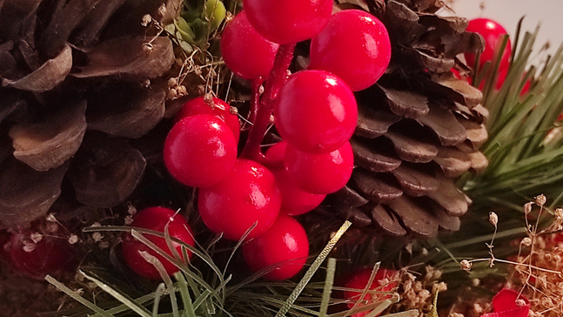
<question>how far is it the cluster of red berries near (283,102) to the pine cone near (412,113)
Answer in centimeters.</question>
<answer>3 cm.</answer>
